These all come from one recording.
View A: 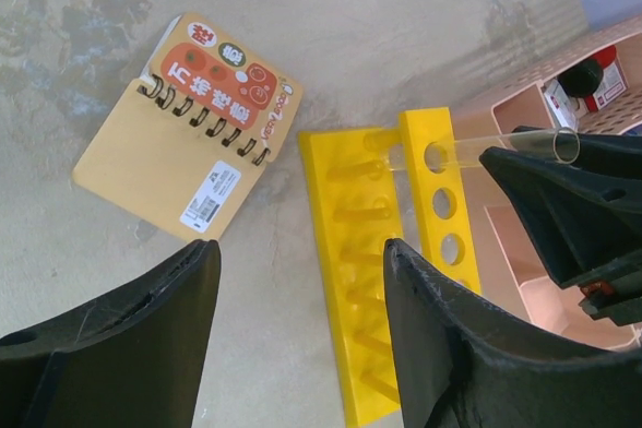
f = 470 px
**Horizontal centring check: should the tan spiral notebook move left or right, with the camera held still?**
right

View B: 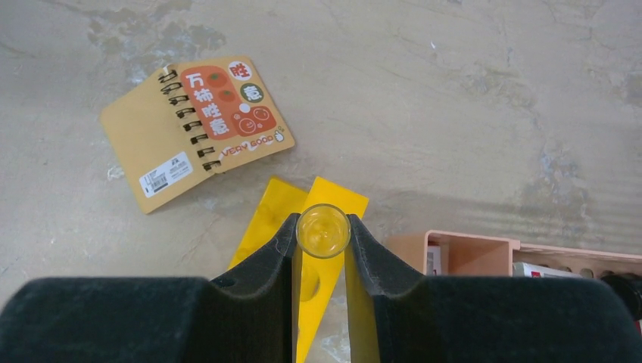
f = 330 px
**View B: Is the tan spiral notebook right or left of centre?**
left

